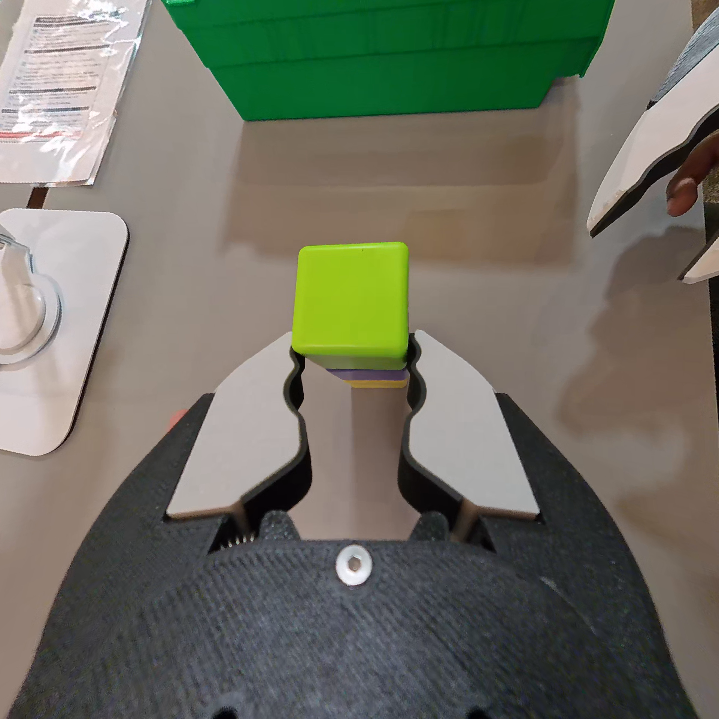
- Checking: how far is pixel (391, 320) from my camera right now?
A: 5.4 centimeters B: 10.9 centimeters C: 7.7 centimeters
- B
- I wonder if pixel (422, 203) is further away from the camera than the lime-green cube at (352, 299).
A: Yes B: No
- A
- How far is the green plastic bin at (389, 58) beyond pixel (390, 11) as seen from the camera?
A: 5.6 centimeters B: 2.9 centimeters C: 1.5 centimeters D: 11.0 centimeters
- B
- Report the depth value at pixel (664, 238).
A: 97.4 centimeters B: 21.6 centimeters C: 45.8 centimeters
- B
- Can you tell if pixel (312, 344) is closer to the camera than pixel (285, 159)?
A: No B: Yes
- B
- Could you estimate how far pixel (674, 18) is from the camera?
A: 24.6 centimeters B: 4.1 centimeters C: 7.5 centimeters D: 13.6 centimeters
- A
